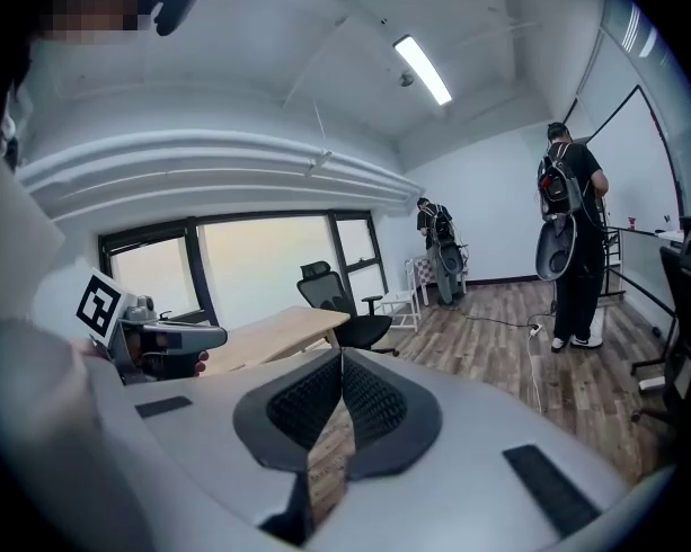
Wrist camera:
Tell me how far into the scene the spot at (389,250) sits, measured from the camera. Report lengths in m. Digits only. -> 2.821
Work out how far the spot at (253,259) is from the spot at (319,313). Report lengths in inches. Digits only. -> 38.5
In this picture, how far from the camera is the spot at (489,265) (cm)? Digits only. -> 243.7
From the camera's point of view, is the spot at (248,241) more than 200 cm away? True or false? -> False
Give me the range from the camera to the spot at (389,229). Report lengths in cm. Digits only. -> 280.1
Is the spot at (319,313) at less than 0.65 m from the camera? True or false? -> False
